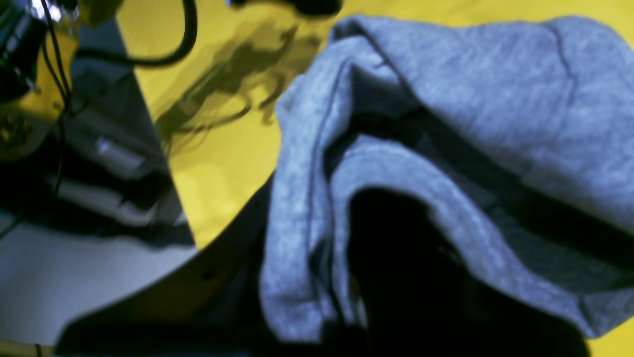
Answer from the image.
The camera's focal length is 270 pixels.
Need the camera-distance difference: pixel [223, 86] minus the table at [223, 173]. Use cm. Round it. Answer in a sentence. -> Depth difference is 5 centimeters.
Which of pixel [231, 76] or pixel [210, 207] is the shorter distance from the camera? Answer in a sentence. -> Pixel [210, 207] is nearer.
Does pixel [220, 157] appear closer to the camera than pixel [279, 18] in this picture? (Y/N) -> Y
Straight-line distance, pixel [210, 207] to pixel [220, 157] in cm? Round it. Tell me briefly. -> Best guess: 6 centimeters.
